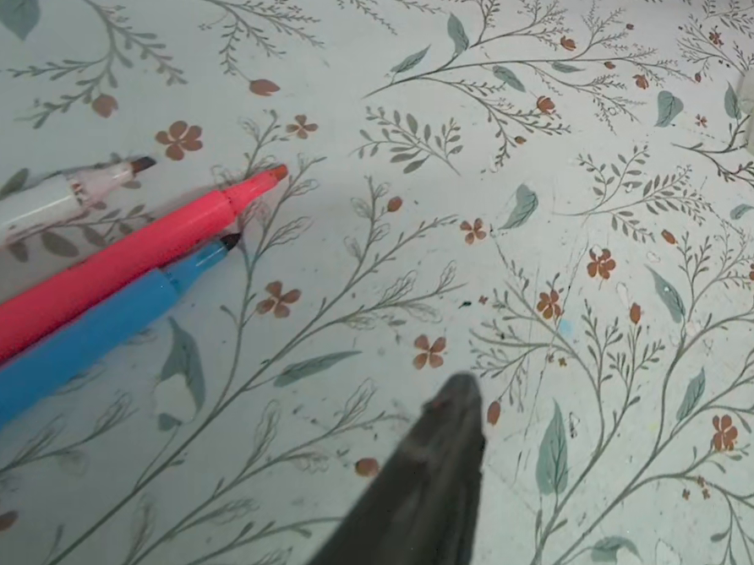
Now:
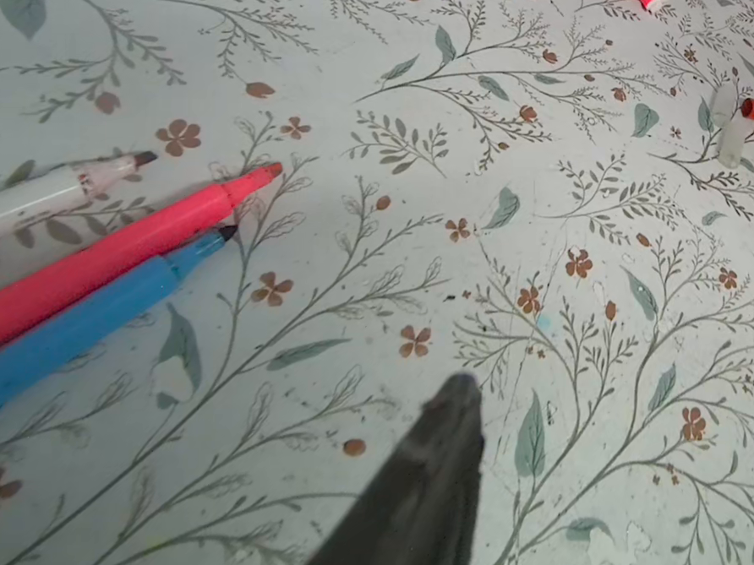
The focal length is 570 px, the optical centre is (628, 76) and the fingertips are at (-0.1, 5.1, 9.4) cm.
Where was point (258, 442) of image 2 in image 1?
[265, 464]
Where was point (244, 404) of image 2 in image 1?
[250, 423]
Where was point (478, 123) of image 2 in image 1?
[493, 117]
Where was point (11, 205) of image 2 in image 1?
[2, 218]
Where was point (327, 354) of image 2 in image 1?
[337, 367]
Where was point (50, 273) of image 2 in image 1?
[44, 289]
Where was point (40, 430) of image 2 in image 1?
[36, 457]
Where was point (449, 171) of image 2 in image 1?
[463, 168]
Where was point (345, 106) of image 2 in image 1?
[353, 102]
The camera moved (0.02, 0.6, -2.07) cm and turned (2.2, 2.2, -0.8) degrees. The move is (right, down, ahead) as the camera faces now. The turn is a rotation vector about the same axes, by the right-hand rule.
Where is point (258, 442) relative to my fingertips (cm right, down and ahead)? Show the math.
Same point in image 1: (265, 464)
Lens distortion: small
Without the rotation = (265, 464) rotated by (-2.2, -2.2, 0.8) degrees = (217, 502)
Parallax in y = 502 - 442 = 60 px
Pixels from centre = 502 - 76 = 426 px
Depth = (focal length × move down - pixels from centre × move ahead) / parallax = (570 × 0.6 - 426 × (-2.07)) / 60 = (342 - (-881.82)) / 60 = 1223.82 / 60 = 20.4 cm
Right of the camera ≈ -13.2 cm
Down from the camera ≈ 12.3 cm
Offset = (right, down, depth) - fingertips = (-13.2, 12.3, 20.4) - (-0.1, 5.1, 9.4) = (-13.1, 7.2, 11.0) cm
Between the fingers? no
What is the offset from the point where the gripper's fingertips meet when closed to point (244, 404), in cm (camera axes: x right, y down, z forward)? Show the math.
Same point in image 1: (250, 423)
Lens distortion: small
Without the rotation = (250, 423) rotated by (-2.2, -2.2, 0.8) degrees = (202, 458)
Parallax in y = 458 - 404 = 54 px
Pixels from centre = 458 - 76 = 382 px
Depth = (focal length × move down - pixels from centre × move ahead) / parallax = (570 × 0.6 - 382 × (-2.07)) / 54 = (342 - (-790.74)) / 54 = 1132.74 / 54 = 21.0 cm
Right of the camera ≈ -14.1 cm
Down from the camera ≈ 11.4 cm
Offset = (right, down, depth) - fingertips = (-14.1, 11.4, 21.0) - (-0.1, 5.1, 9.4) = (-14.0, 6.3, 11.6) cm
Between the fingers? no
